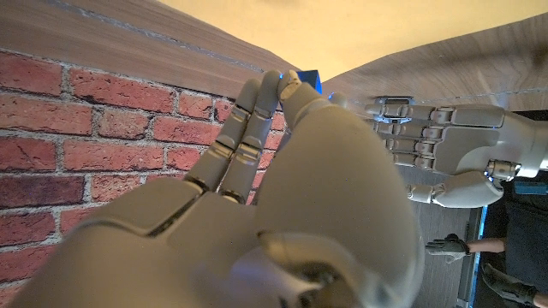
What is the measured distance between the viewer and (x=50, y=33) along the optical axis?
27.2 centimetres

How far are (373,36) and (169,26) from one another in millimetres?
242

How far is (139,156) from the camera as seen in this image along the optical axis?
0.477 m

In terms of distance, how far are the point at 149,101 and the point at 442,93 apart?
0.671 m

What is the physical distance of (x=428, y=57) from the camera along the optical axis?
0.256m

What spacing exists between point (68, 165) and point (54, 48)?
21.5cm

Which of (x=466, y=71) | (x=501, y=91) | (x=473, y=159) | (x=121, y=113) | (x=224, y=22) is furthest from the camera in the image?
(x=121, y=113)

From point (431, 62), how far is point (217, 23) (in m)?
0.293

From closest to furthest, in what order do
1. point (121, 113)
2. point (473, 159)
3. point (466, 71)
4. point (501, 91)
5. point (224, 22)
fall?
point (224, 22) → point (473, 159) → point (466, 71) → point (501, 91) → point (121, 113)

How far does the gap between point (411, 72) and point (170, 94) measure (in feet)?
1.758

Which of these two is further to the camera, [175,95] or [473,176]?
[175,95]

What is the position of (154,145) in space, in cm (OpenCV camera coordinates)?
(-31.9, -3.8, 49.4)

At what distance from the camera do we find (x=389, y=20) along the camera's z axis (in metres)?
0.188

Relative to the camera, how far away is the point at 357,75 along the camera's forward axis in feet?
1.103

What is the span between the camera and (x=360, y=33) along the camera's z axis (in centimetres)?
21.3

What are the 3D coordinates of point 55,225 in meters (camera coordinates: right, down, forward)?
(-0.472, 0.127, 0.404)

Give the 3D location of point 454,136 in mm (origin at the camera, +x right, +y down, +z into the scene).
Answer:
(236, -30, 254)

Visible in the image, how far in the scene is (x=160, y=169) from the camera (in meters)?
0.507

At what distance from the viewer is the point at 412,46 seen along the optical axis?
231 millimetres

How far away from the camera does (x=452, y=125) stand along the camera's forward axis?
25.6 cm

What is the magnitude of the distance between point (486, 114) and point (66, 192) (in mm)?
743

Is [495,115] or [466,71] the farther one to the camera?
[466,71]

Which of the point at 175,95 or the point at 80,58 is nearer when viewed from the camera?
the point at 80,58
